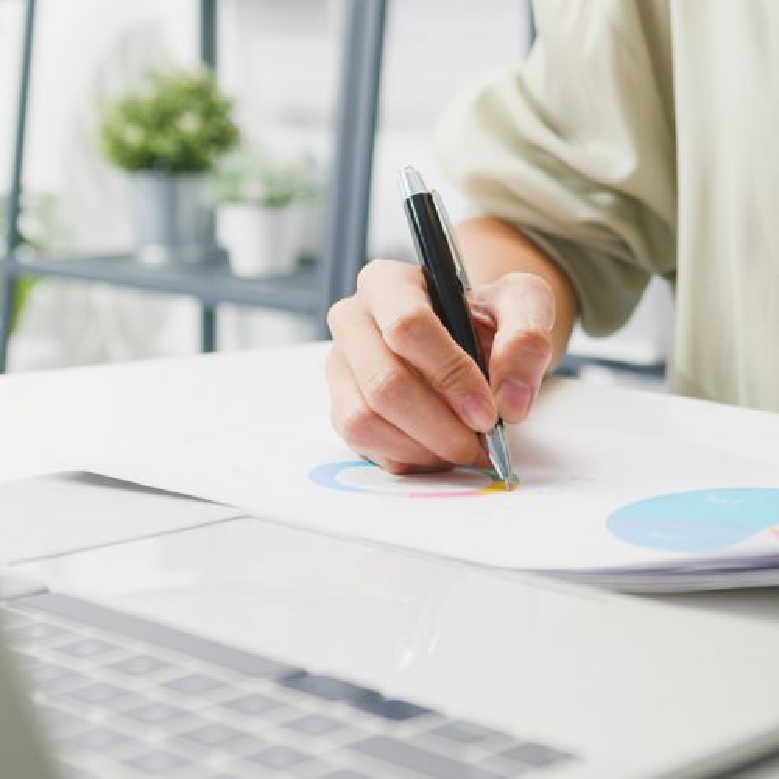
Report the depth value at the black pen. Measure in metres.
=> The black pen lies at roughly 0.94 m from the camera.
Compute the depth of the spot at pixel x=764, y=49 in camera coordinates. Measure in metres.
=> The scene depth at the spot at pixel x=764, y=49 is 1.21 m.
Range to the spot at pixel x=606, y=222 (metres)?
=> Relative to the camera, the spot at pixel x=606, y=222 sits at a depth of 1.30 m.
